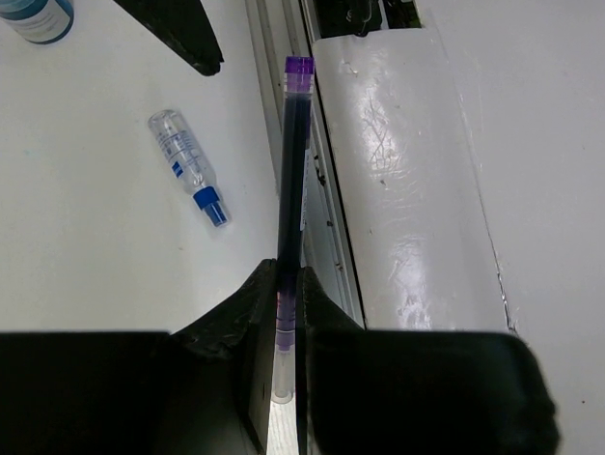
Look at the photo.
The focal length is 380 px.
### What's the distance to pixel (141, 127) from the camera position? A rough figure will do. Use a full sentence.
The distance between the lens and pixel (141, 127) is 16 inches.

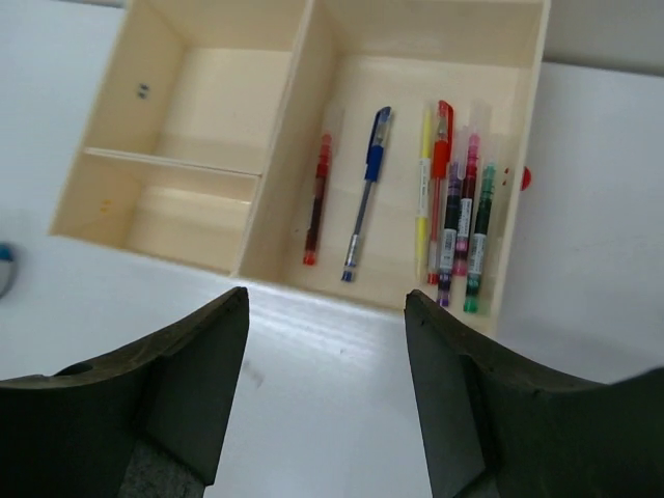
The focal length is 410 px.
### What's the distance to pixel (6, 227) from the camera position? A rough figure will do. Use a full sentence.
The distance between the lens and pixel (6, 227) is 17 inches.

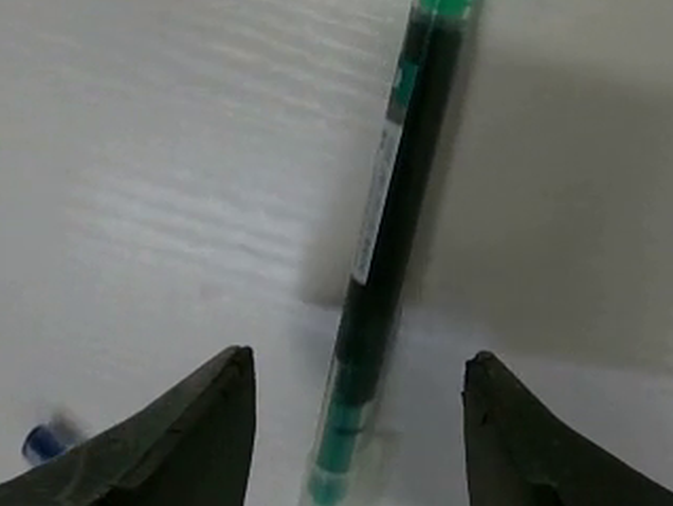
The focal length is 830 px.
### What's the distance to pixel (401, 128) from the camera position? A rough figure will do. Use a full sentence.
The distance between the lens and pixel (401, 128) is 5 inches.

